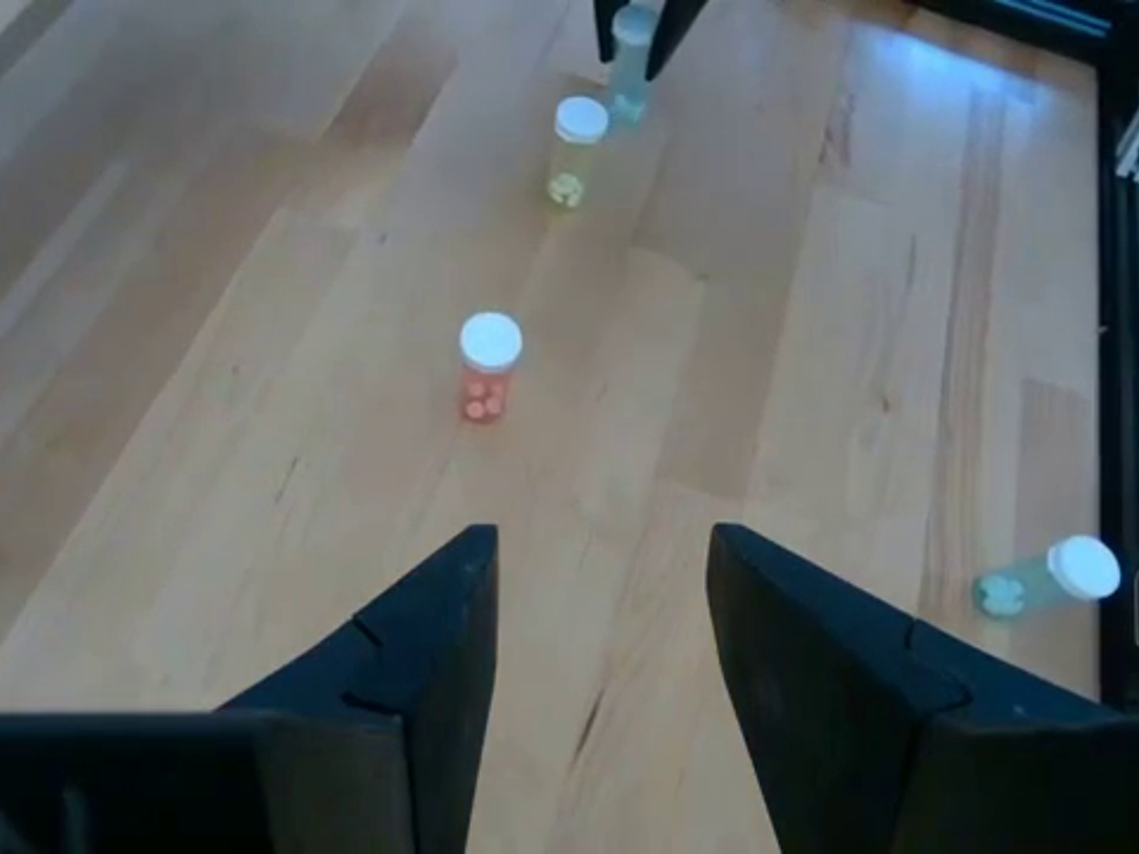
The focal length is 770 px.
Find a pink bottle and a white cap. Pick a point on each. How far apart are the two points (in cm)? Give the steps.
Pink bottle: at (490, 330), depth: about 33.3 cm
White cap: at (1080, 558), depth: about 32.5 cm
Difference across the image: about 27.1 cm
Depth difference = 33.3 - 32.5 = 0.8 cm
Straight-line distance = sqrt(difference across the image^2 + depth difference^2) = sqrt(27.1^2 + 0.8^2) = 27.1 cm
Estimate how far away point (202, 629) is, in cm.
32.2
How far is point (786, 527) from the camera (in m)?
0.379
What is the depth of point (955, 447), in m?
0.413
